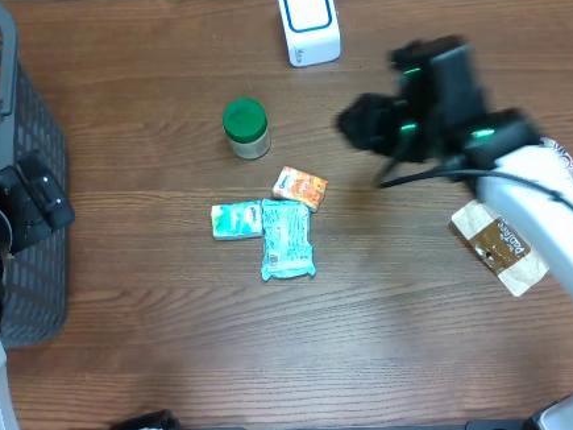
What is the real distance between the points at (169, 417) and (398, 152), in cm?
41.3
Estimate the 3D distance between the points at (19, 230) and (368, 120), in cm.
38.4
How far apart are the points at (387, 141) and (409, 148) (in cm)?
3.3
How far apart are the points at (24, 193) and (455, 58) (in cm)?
39.8
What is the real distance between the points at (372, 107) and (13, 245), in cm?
38.9
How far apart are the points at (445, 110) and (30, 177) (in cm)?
38.1
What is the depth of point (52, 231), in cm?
50.3
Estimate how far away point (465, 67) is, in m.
0.578
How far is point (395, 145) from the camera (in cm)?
69.0
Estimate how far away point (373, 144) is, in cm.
68.5
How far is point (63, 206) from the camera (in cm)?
52.2
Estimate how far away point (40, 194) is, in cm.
51.2
